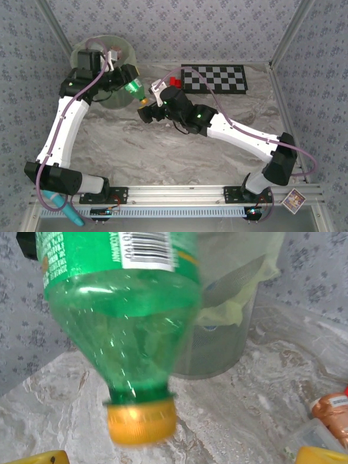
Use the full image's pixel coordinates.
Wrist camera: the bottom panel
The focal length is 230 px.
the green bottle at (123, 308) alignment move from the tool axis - Left by 20 mm, up by 59 mm.
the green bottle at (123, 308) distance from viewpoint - 76 mm.
